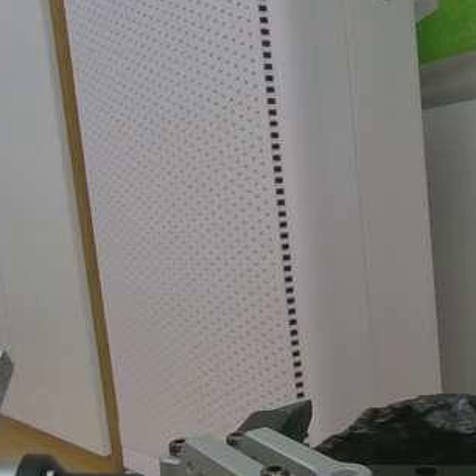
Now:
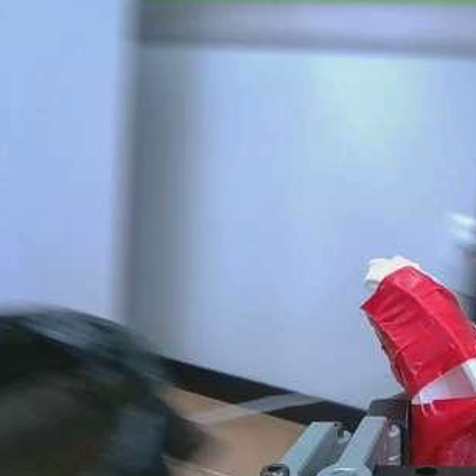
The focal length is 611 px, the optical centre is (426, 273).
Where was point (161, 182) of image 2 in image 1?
[450, 244]
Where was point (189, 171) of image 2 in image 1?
out of view
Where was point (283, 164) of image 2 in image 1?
out of view
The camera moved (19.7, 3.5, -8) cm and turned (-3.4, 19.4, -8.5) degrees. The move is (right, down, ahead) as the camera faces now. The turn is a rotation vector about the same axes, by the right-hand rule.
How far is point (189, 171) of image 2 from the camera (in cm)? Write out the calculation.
In image 1: out of view, so can't triangulate
Depth ≈ 118.9 cm
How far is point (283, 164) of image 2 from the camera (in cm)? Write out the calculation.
In image 1: out of view, so can't triangulate
Depth ≈ 111.6 cm
